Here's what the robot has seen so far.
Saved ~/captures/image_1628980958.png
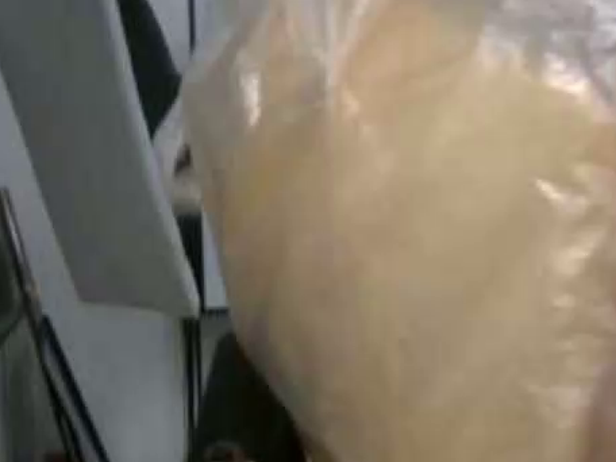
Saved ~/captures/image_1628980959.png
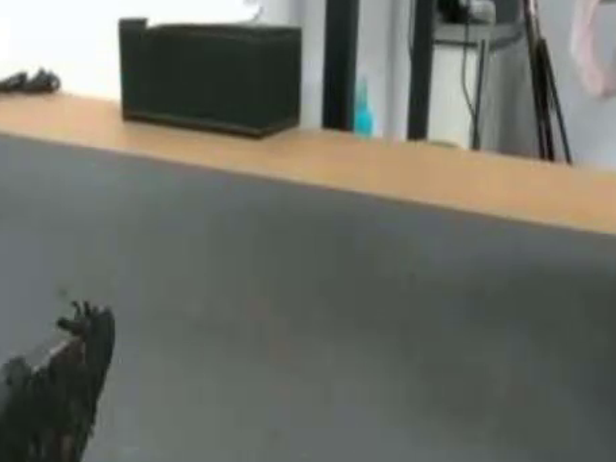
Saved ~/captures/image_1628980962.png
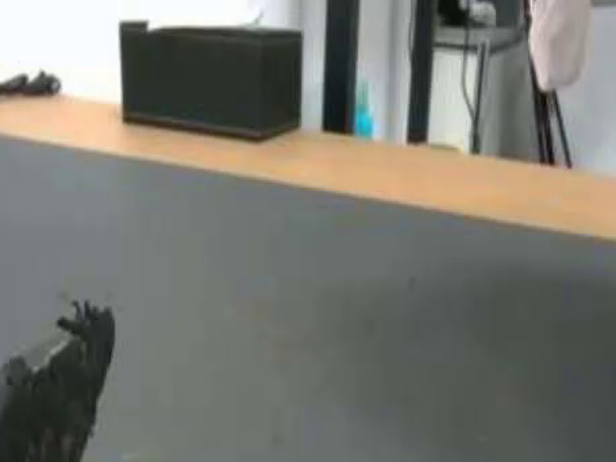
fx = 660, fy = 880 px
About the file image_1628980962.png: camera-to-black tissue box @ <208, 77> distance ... 0.83 m
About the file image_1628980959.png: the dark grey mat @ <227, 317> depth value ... 0.40 m
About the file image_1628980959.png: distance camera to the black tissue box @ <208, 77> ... 0.83 m
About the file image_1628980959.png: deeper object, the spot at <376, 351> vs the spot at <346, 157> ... the spot at <346, 157>
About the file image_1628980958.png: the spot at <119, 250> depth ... 1.69 m
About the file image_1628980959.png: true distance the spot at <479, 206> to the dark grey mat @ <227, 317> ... 0.31 m
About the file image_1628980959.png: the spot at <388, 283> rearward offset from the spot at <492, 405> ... 0.13 m
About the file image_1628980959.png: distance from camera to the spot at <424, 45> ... 1.57 m
